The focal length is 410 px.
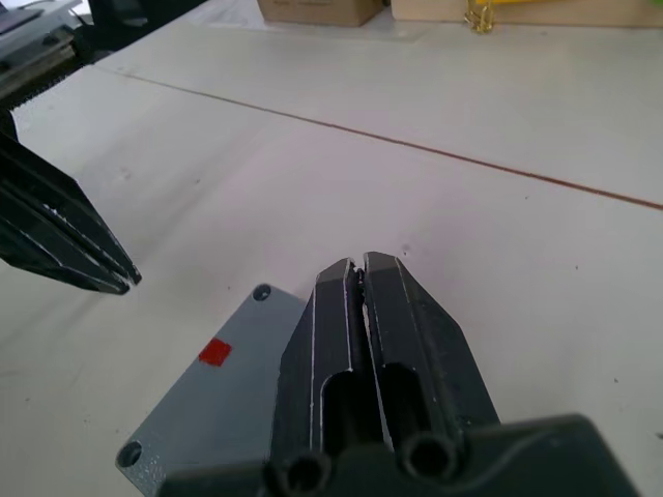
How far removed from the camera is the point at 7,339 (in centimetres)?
20.9

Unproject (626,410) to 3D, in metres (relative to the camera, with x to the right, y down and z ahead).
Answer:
(0.114, 0.064, 0.155)

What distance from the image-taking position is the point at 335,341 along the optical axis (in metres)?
0.068

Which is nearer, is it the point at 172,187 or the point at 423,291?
the point at 423,291

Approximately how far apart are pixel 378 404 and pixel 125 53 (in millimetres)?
573

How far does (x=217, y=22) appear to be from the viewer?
51.5cm

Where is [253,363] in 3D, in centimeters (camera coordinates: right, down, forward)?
(-2.6, 3.9, 13.4)

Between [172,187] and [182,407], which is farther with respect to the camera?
[172,187]

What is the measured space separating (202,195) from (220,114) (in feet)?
0.364

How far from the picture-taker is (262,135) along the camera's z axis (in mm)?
320

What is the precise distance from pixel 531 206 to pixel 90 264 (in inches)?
8.62

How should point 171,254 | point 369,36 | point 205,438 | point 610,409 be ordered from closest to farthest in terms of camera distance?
point 205,438
point 610,409
point 171,254
point 369,36

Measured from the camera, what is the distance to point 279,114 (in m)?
0.338

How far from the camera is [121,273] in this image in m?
0.129

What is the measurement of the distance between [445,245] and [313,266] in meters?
0.072

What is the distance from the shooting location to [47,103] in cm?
44.9

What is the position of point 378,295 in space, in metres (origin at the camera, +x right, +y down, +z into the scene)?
(0.009, 0.009, 0.075)

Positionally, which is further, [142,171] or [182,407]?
[142,171]

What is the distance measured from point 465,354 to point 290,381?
29mm

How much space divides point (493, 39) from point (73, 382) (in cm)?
42.0

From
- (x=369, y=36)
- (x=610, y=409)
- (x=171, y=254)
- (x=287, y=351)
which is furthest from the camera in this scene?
(x=369, y=36)

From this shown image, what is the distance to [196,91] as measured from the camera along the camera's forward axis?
1.294 ft

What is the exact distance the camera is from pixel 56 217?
0.123 m
